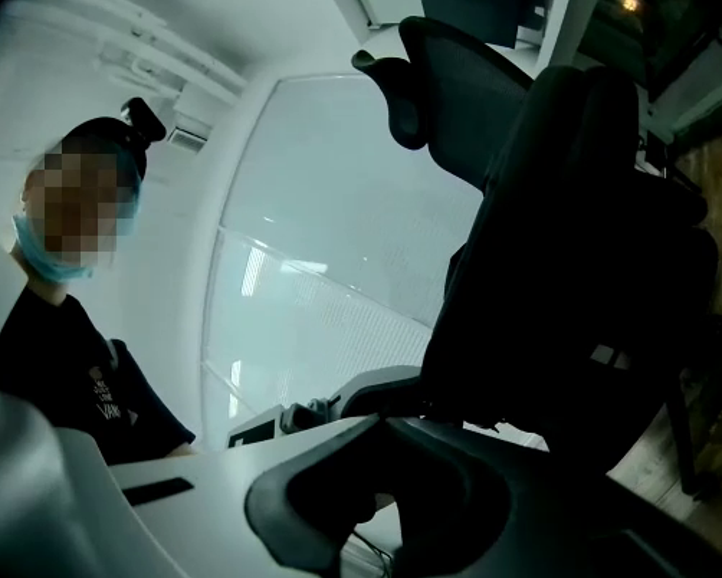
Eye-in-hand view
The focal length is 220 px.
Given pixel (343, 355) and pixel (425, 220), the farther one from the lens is pixel (343, 355).
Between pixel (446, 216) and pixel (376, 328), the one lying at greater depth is pixel (376, 328).
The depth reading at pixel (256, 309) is 142 cm.
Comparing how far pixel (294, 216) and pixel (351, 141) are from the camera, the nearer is pixel (351, 141).
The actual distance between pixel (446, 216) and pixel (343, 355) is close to 87 cm.
